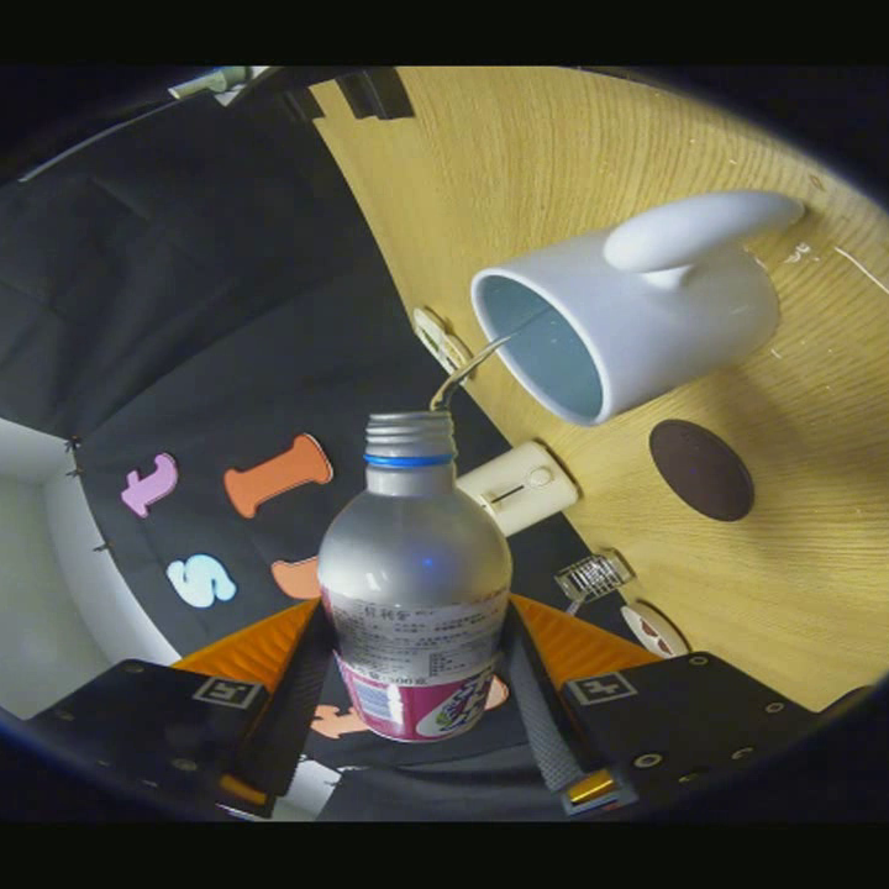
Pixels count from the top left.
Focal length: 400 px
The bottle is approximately 0.06 metres in width.
